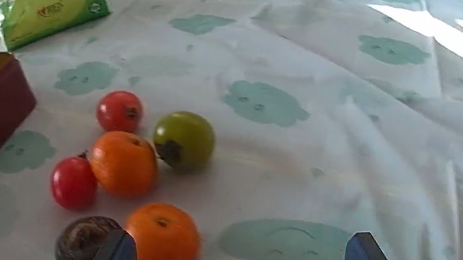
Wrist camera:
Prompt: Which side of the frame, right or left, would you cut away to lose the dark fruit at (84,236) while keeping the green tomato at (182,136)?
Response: left

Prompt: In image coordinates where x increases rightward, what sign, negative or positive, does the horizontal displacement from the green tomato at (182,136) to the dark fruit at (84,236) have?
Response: negative

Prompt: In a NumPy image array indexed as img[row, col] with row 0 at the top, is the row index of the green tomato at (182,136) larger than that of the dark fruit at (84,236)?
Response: no

